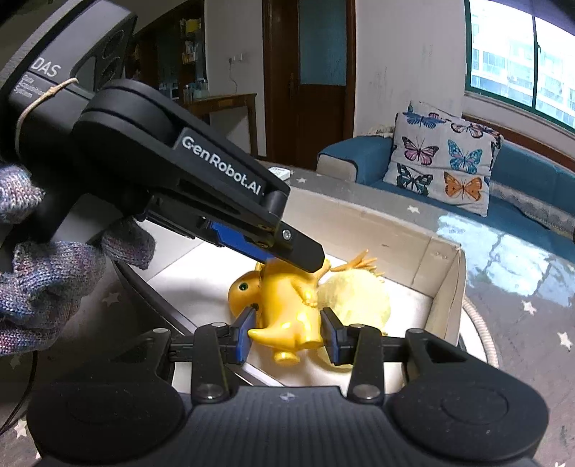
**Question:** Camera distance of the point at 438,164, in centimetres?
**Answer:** 119.6 centimetres

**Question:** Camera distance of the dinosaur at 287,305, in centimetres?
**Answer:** 13.0 centimetres

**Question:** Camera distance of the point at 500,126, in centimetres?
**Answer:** 134.7 centimetres

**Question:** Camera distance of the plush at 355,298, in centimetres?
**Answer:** 18.0 centimetres

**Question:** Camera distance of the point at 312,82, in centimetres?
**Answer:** 203.0 centimetres

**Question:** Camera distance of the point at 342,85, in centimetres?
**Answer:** 181.7 centimetres

